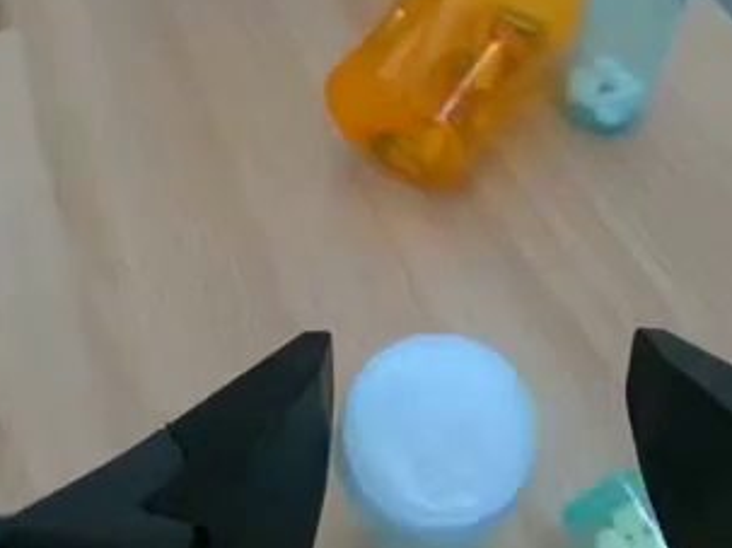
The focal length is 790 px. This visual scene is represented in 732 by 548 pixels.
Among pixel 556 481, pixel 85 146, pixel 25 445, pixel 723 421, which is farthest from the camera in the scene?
pixel 25 445

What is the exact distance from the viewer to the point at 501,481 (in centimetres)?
10.5

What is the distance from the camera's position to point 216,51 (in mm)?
225

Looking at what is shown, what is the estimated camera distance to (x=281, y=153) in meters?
0.21

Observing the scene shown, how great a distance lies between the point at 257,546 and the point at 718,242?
151 mm

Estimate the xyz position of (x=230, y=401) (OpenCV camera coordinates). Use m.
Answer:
(-0.014, 0.013, 0.083)

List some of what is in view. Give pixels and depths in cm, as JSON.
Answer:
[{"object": "shelf", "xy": [187, 109], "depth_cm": 21.5}]

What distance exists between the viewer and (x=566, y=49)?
219 millimetres

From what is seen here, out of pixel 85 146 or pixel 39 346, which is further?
pixel 39 346

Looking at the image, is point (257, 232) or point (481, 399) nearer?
point (481, 399)

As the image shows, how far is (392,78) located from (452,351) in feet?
0.28

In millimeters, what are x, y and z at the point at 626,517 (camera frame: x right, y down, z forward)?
(52, 48, 153)

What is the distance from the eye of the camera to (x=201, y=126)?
0.21 metres

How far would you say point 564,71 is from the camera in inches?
8.45

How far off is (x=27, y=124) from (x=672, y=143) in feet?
1.09

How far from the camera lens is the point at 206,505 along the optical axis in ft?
0.21

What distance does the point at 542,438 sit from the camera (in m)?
0.17

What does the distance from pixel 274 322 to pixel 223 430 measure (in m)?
0.11
